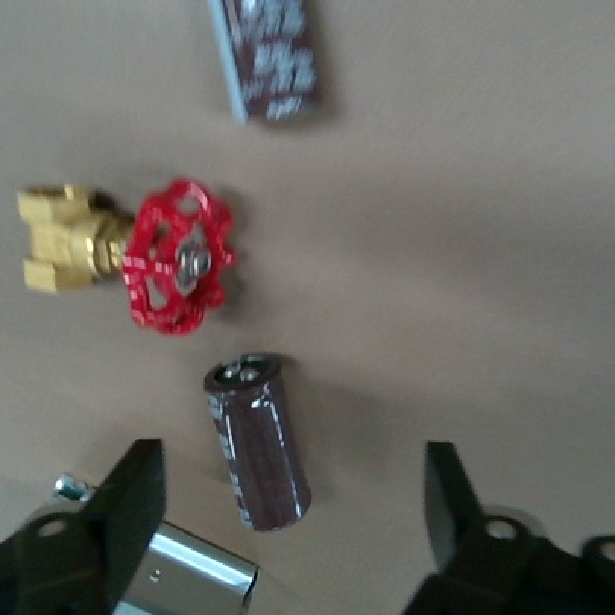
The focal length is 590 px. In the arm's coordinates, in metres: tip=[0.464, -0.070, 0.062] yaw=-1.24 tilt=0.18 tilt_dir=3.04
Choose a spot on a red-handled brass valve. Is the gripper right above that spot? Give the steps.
Red-handled brass valve: pixel (143, 258)
Going straight down, the gripper lands at: (317, 374)
Offset right in the picture ~ -0.046 m
Offset up in the picture ~ 0.059 m
Picture right, in the arm's axes = (cos(yaw), sin(yaw)) = (cos(-1.24), sin(-1.24)) = (0.325, -0.946)
Picture up, in the arm's axes = (-sin(yaw), cos(yaw)) = (0.946, 0.325)
Move = offset right * picture right + offset up * picture up = -0.046 * (0.325, -0.946) + 0.059 * (0.946, 0.325) = (0.041, 0.063) m
New position = tip + move = (0.464, -0.070) + (0.041, 0.063) = (0.505, -0.007) m
Distance to move = sqrt(0.041**2 + 0.063**2) = 0.075 m
Lined up (within 0.02 m)? 0.075 >= 0.02, so no
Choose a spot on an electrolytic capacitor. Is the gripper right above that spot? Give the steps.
Electrolytic capacitor: pixel (257, 441)
Going straight down, the gripper lands at: (317, 374)
Offset right in the picture ~ -0.020 m
Offset up in the picture ~ -0.016 m
Picture right, in the arm's axes = (cos(yaw), sin(yaw)) = (cos(-1.24), sin(-1.24)) = (0.325, -0.946)
Picture up, in the arm's axes = (-sin(yaw), cos(yaw)) = (0.946, 0.325)
Move = offset right * picture right + offset up * picture up = -0.020 * (0.325, -0.946) + (-0.016) * (0.946, 0.325) = (-0.022, 0.014) m
New position = tip + move = (0.464, -0.070) + (-0.022, 0.014) = (0.442, -0.056) m
Distance to move = sqrt((-0.022)**2 + 0.014**2) = 0.026 m
Lined up (within 0.02 m)? 0.026 >= 0.02, so no
